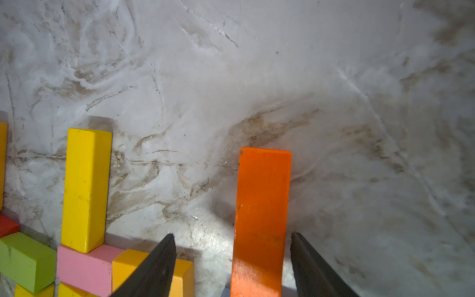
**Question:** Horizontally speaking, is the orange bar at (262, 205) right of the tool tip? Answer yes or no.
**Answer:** Yes

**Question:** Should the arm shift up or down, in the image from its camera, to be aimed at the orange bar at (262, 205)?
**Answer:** Up

